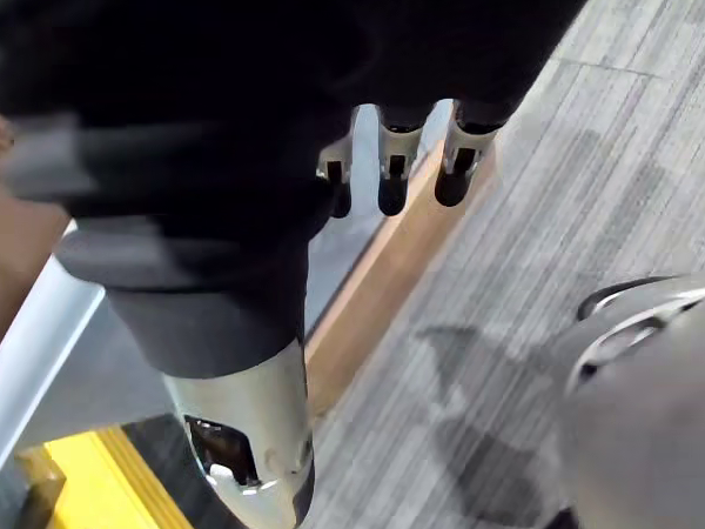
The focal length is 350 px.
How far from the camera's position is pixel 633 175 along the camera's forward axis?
0.526m

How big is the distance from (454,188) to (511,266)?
0.451 metres

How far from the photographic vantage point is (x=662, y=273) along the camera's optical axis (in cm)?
48.3

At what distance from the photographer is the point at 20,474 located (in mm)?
529

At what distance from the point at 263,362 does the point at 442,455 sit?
22.16 inches

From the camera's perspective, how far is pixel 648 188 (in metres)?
0.515

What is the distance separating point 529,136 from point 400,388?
0.460 m

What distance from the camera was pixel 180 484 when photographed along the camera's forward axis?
0.700 meters

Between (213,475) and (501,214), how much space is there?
1.951ft

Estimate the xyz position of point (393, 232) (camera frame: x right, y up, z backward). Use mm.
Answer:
(53, 43, -471)

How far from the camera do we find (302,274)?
70 millimetres

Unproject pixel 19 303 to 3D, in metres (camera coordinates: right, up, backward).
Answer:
(-0.168, -0.020, -0.175)

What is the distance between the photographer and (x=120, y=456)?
0.549m

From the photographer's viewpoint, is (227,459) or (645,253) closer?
(227,459)

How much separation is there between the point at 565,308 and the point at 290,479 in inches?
21.36

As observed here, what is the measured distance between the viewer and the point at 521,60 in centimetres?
6.9

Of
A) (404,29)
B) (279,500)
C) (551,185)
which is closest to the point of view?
(404,29)

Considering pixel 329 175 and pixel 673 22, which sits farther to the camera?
pixel 673 22

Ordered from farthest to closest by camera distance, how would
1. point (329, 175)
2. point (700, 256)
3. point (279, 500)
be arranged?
point (700, 256), point (329, 175), point (279, 500)

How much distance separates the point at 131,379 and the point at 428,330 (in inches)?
17.64

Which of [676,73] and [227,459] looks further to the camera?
[676,73]

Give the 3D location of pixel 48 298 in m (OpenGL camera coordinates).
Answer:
(-0.144, -0.016, -0.165)

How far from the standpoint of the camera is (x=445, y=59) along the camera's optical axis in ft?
0.209
